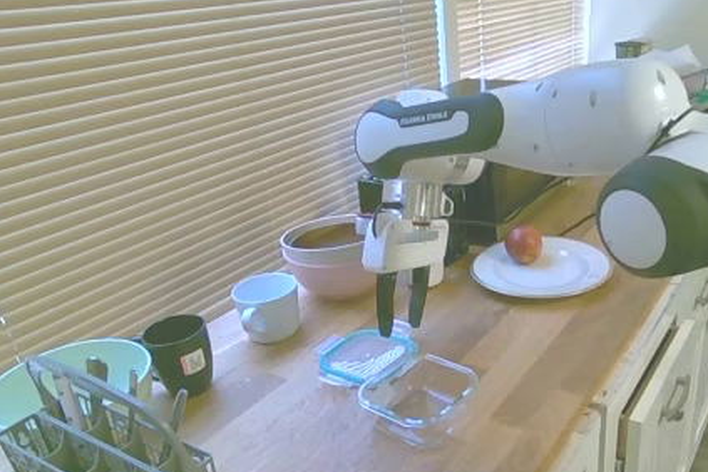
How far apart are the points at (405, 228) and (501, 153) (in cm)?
27.9
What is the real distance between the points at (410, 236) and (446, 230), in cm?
10.0
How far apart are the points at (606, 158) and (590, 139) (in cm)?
2.5
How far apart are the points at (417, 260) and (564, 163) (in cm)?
36.9
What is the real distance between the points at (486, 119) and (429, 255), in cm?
36.5
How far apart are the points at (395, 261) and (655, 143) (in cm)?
43.5
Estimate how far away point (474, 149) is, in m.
0.704
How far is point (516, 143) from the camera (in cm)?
68.2
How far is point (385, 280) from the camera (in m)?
0.940
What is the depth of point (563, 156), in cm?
66.4
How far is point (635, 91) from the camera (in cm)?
58.6
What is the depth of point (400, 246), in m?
0.937
